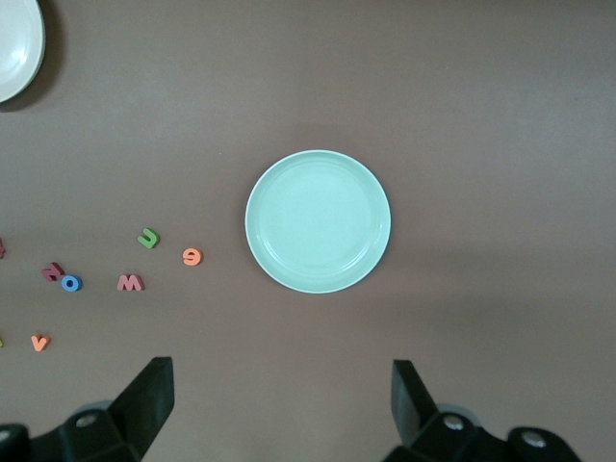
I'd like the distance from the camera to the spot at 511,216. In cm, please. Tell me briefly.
52.8 centimetres or so.

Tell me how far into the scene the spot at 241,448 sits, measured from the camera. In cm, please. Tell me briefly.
60.9 centimetres from the camera.

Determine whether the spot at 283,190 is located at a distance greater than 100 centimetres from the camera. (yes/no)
no

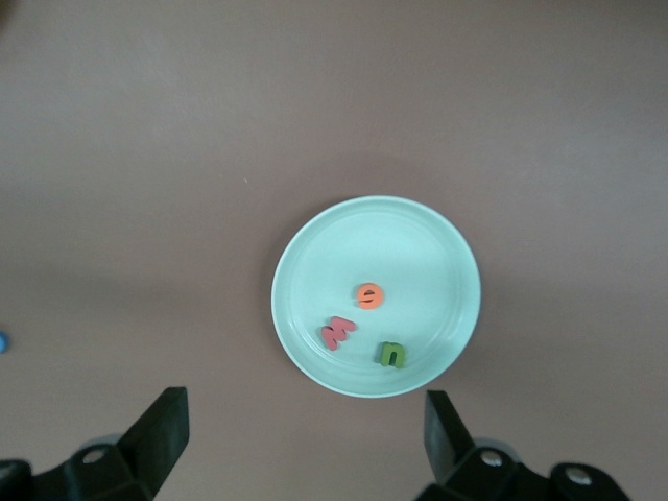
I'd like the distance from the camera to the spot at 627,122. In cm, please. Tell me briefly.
38.5 centimetres or so.

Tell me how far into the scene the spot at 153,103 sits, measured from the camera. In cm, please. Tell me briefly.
36.4 centimetres from the camera.

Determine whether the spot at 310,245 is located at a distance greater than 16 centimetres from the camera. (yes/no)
yes

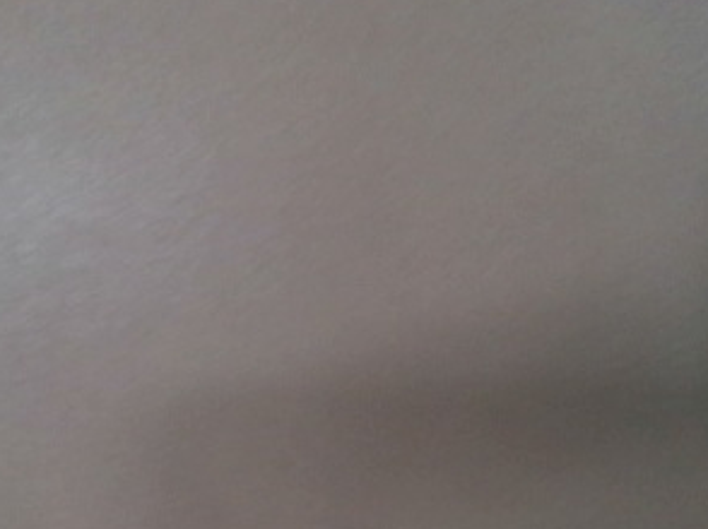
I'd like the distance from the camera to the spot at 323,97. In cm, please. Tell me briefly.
17.4 centimetres or so.

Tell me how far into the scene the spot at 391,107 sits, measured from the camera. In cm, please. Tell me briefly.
17.4 centimetres from the camera.

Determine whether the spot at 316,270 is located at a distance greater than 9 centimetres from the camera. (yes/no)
yes

